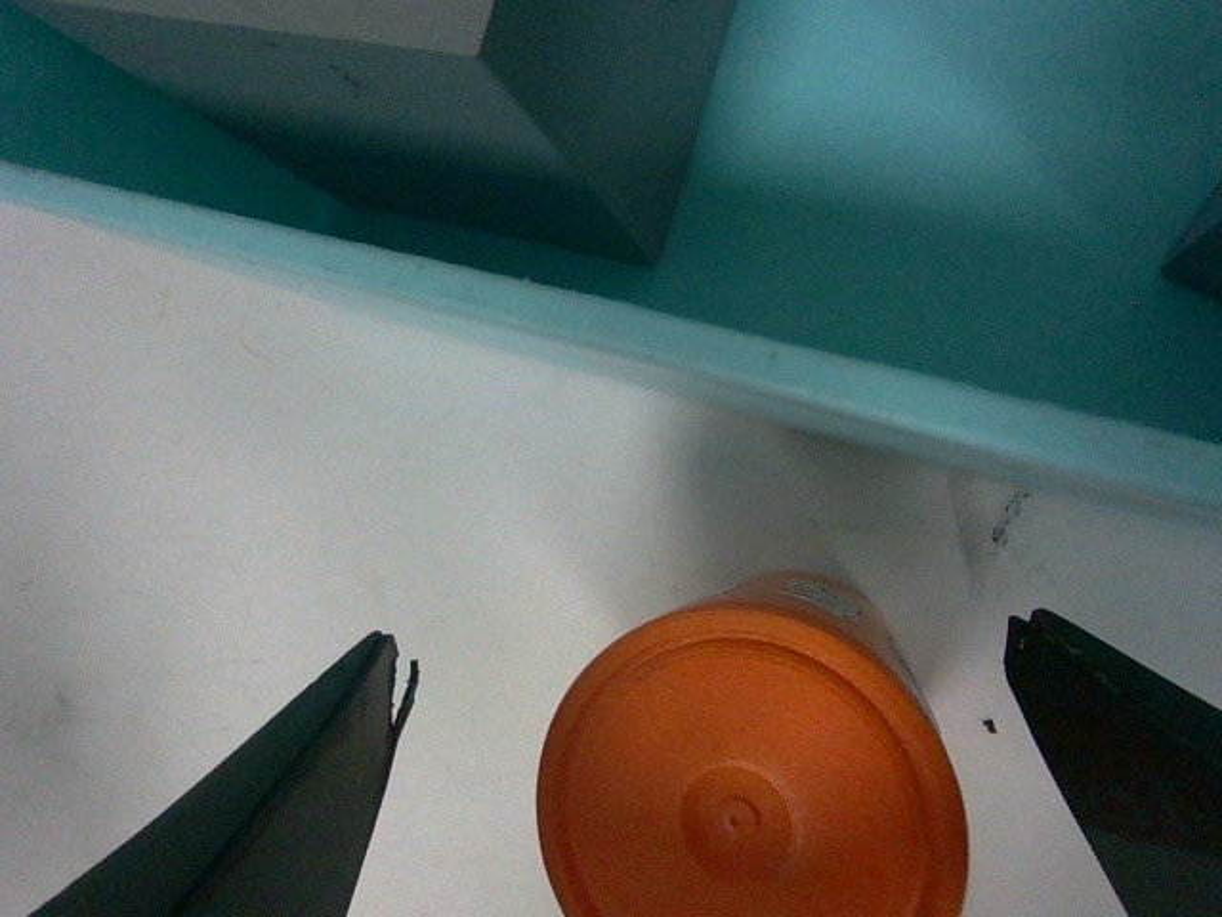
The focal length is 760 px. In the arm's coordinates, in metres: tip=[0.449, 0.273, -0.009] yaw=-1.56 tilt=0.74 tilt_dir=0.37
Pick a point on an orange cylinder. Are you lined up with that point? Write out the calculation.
Orange cylinder: at (745, 759)
Spot straight below the gripper: (672, 638)
Offset right in the image ~ 0.011 m
Offset up in the image ~ -0.012 m
Image right, in the arm's axes = (cos(yaw), sin(yaw)) = (cos(-1.56), sin(-1.56)) = (0.011, -1.000)
Image up, in the arm's axes = (-sin(yaw), cos(yaw)) = (1.000, 0.011)
Move = offset right * image right + offset up * image up = 0.011 * (0.011, -1.000) + (-0.012) * (1.000, 0.011) = (-0.012, -0.011) m
Target = tip + move = (0.449, 0.273) + (-0.012, -0.011) = (0.437, 0.262) m
Distance to move = sqrt((-0.012)**2 + (-0.011)**2) = 0.016 m
Lined up (within 0.02 m)? 0.016 < 0.02, so yes
